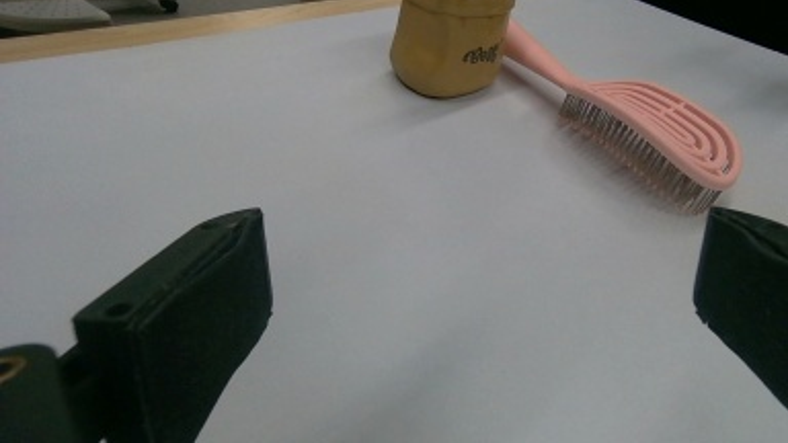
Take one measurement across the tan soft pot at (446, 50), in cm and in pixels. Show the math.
Real size ≈ 7.3 cm
Edge pixels: (399, 18), (502, 38)
Size in pixels = sqrt((502 - 399)^2 + (38 - 18)^2) = 105 px
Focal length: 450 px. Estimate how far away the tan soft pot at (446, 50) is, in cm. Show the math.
Distance from the camera = focal length * real size / size in pixels = 450 * 7.3 / 105 = 31.3 cm
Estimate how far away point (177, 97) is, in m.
0.281
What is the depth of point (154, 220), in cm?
20.1
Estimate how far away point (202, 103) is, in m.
0.279
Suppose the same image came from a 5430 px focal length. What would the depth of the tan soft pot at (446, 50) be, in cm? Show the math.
Distance from the camera = focal length * real size / size in pixels = 5430 * 7.3 / 105 = 377.5 cm
